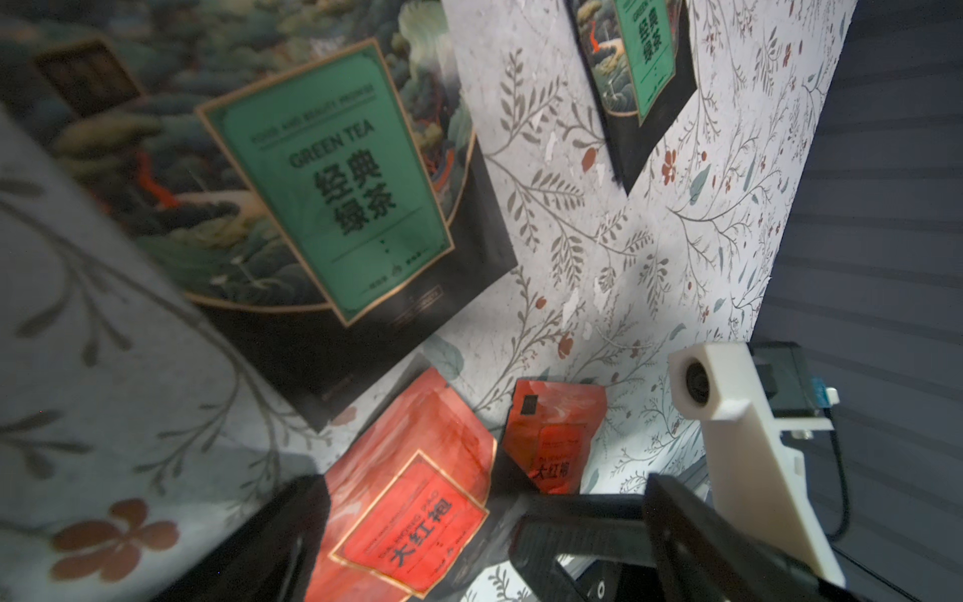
How far left/right must the TCP travel to sit in line with the red bag at (x=556, y=415) (centimeters)? Number only. Use signs: + is right. -> +3.7
